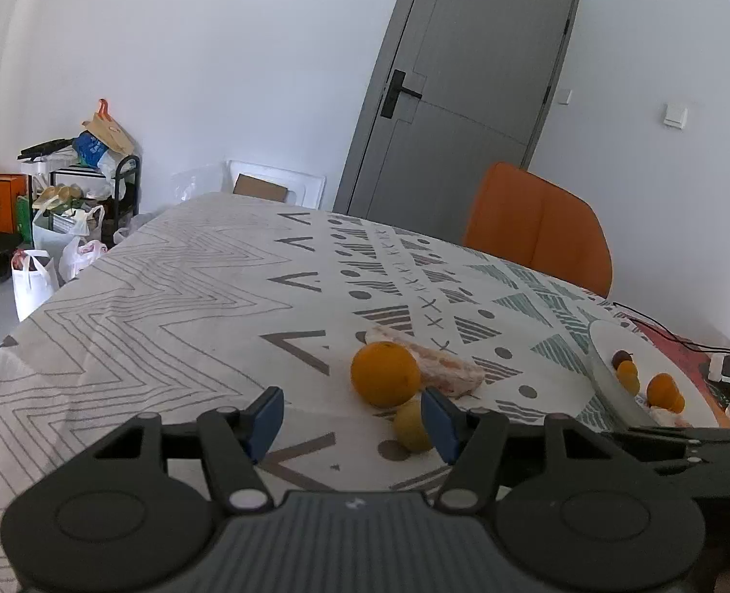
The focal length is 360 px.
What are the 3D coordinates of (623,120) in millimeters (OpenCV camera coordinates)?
(995, -685, 991)

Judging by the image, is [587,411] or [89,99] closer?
[587,411]

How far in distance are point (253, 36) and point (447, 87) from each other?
90.2 centimetres

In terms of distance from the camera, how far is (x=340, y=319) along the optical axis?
256 millimetres

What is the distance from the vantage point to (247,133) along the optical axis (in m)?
1.435

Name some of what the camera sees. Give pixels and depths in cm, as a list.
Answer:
- smaller yellow fruit [409, 424]: 16.9 cm
- white plate [605, 368]: 24.5 cm
- orange chair [537, 228]: 80.3 cm
- peeled citrus segment [448, 368]: 21.7 cm
- rack [133, 182]: 140.2 cm

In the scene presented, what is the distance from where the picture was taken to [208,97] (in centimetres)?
132.6

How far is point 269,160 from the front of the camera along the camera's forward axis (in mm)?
1512

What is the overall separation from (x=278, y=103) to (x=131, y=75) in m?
0.772

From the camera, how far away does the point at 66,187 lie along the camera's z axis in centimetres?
121.2

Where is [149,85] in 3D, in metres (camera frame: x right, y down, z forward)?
(-0.990, -0.996, 1.234)

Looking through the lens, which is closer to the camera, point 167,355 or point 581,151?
point 167,355

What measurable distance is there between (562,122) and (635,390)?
1581 mm

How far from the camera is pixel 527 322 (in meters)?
0.352

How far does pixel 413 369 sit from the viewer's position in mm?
190

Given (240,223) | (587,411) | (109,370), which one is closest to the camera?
(109,370)

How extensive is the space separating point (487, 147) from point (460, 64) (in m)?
0.431

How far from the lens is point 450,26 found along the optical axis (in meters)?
1.264
